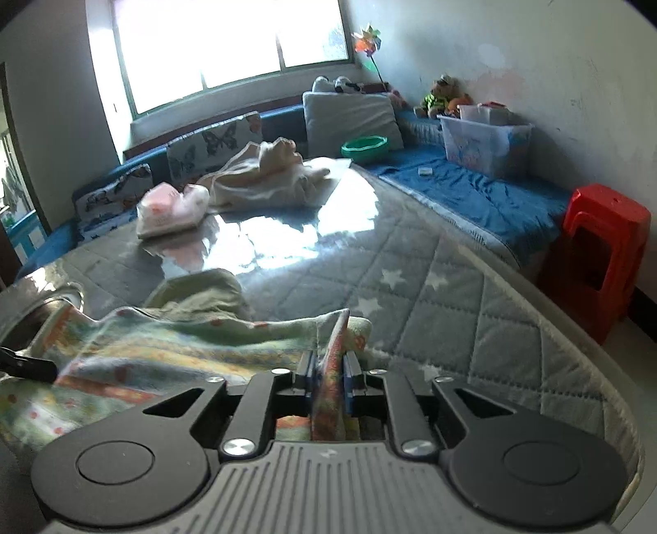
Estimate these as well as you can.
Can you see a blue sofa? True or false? true
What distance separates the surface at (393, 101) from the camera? 71.9 inches
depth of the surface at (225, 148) 63.4 inches
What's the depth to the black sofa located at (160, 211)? I don't see a black sofa.
